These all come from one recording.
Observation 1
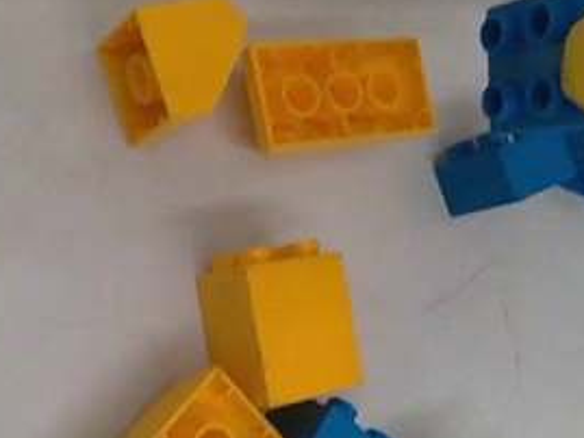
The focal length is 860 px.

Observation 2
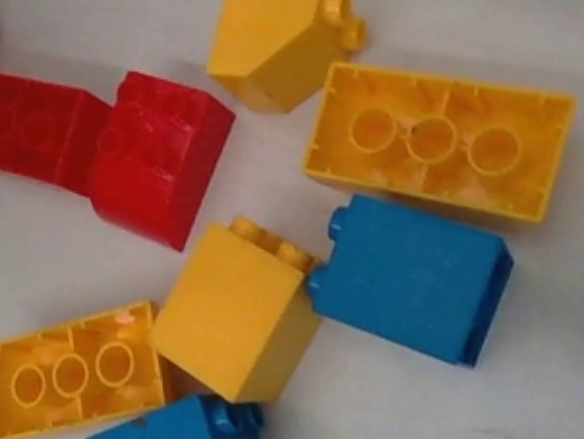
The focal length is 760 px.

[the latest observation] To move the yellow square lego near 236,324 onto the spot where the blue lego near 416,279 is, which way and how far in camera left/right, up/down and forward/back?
1.7 in to the right, 0.4 in up, 0.7 in back.
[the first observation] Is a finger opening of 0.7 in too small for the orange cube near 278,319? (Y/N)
Y.
